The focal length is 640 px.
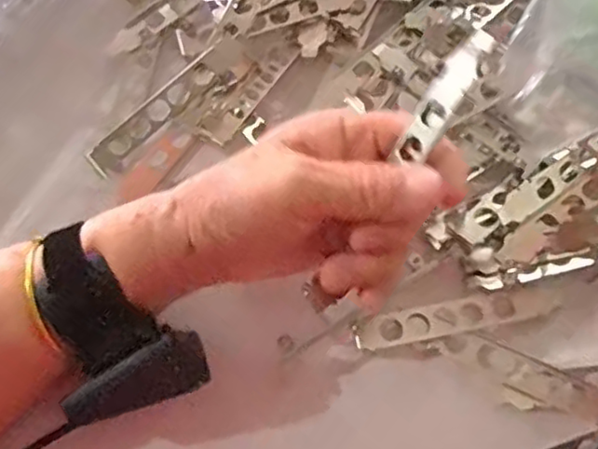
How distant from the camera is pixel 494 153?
1.247ft

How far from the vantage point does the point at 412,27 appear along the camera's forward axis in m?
0.40

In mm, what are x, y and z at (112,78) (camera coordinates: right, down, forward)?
(-121, -95, 406)

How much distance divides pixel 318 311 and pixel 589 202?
0.17 meters

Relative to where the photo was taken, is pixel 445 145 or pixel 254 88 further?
pixel 254 88

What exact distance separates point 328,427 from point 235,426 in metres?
0.05

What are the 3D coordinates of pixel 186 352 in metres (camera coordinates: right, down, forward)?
(-0.058, 0.065, 0.332)

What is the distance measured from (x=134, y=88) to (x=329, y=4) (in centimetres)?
13.7

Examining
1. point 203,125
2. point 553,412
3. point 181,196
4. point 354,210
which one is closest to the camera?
point 354,210

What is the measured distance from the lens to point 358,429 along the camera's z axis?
35.5 centimetres

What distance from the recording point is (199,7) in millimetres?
408

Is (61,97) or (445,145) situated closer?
(445,145)

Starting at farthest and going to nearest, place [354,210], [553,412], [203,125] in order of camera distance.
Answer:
1. [203,125]
2. [553,412]
3. [354,210]

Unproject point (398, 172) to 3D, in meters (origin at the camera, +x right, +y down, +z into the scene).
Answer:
(0.043, -0.023, 0.278)

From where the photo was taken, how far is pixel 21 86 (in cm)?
39.3

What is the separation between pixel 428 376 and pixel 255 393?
9.6 centimetres

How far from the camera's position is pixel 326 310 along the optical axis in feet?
1.19

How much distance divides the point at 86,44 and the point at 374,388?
27.6 cm

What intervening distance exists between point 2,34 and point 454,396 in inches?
13.41

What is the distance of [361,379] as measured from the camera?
0.36m

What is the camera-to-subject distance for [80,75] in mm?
402

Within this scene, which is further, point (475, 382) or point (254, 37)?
point (254, 37)

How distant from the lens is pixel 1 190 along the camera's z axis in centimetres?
39.6
